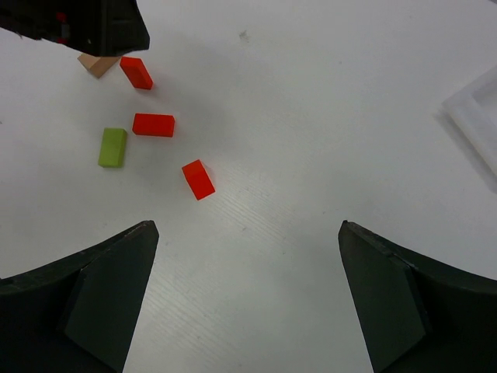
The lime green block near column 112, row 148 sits 29.4 cm from the gripper's fingertips.
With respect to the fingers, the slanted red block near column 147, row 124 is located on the left.
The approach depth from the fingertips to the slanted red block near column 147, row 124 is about 23.0 cm.
